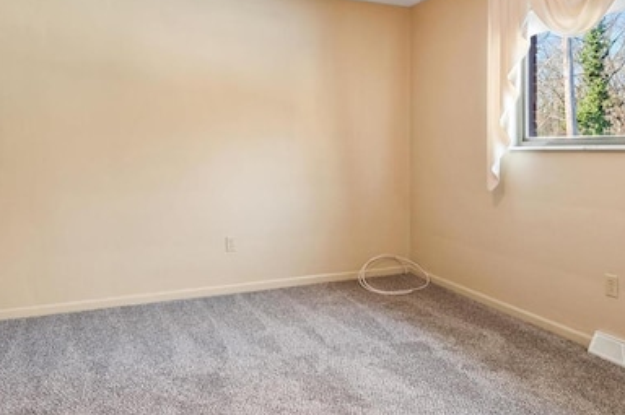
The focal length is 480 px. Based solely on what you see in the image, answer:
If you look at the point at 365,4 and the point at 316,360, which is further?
the point at 365,4

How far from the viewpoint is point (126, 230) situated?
3.38 metres

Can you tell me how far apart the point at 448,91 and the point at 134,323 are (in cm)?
280

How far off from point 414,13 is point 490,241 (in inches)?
81.2

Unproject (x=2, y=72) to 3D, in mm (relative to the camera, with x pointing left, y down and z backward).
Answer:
(1994, -879, -3010)

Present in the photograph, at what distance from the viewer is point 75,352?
269 cm

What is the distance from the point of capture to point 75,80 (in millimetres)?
3167

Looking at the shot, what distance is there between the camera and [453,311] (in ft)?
10.9

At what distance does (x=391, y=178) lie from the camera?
13.7ft

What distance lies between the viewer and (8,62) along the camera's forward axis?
302 cm

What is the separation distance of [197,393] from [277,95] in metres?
2.28

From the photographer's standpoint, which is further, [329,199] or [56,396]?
[329,199]

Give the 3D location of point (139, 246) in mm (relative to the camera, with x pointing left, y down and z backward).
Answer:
(1231, 263, -3432)

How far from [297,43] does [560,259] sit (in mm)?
2446

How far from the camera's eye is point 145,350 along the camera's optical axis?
2712 mm

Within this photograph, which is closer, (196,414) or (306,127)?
(196,414)

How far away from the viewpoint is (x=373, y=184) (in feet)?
13.5

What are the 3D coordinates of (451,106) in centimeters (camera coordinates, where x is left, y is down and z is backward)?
(-109, -80, -364)

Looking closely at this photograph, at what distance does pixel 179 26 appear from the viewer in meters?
3.38

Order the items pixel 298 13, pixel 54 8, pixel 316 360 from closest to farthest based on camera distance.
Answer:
pixel 316 360
pixel 54 8
pixel 298 13

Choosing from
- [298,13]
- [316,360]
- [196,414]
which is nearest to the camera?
[196,414]

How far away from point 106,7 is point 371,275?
2923mm

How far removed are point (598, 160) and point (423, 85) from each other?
168 centimetres
